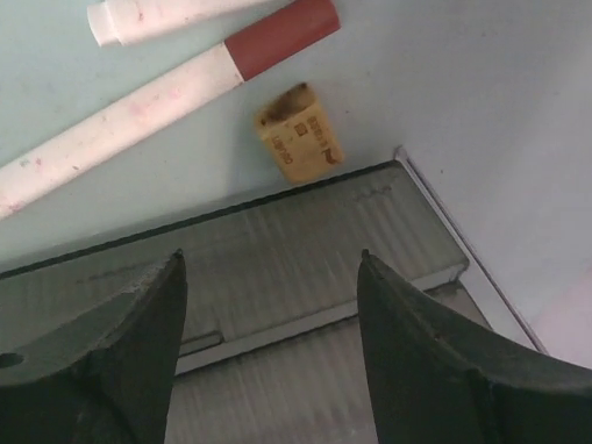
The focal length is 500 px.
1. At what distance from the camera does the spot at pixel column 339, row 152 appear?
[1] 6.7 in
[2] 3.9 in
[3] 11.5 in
[1]
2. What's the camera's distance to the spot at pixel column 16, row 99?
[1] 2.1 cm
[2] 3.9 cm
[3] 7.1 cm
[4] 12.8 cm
[4]
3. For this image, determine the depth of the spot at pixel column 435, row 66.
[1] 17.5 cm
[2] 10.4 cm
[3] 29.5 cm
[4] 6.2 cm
[1]
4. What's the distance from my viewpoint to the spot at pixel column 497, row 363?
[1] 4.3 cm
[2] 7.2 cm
[2]
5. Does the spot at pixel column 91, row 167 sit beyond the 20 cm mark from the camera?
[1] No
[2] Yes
[1]
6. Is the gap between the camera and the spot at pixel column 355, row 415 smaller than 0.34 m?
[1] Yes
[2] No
[1]
